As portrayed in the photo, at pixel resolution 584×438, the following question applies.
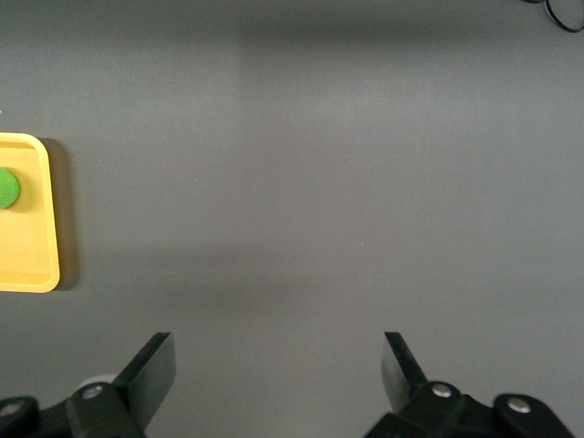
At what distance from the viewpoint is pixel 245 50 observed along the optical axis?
21.15 inches

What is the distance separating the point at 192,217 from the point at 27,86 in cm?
33.1

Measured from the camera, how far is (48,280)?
59.1 cm

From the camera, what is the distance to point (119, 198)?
0.589 m

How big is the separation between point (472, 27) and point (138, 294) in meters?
0.691

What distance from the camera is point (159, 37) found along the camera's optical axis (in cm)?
53.8

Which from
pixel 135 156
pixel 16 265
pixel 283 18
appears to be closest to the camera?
pixel 283 18

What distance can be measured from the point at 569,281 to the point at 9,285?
0.950 metres

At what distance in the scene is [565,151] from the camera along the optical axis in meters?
0.551

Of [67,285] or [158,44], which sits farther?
[67,285]

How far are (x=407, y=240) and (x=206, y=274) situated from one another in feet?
1.133

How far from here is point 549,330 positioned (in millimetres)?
610

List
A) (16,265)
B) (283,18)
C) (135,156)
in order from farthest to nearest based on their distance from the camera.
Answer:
(16,265)
(135,156)
(283,18)

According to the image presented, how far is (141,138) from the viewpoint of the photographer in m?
0.568

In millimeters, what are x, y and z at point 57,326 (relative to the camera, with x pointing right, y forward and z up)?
(-433, 638, -193)

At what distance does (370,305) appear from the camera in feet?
2.006

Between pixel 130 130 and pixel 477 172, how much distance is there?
562 millimetres

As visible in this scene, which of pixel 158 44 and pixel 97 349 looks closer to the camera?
pixel 158 44

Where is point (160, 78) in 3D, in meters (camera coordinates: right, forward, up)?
(-0.210, 0.549, 0.223)

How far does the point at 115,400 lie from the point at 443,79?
1.907 ft

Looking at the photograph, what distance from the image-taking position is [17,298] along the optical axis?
0.630 metres

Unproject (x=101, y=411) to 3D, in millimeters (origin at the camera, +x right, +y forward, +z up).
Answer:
(-54, 97, -53)

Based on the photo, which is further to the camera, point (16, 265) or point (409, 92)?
point (16, 265)
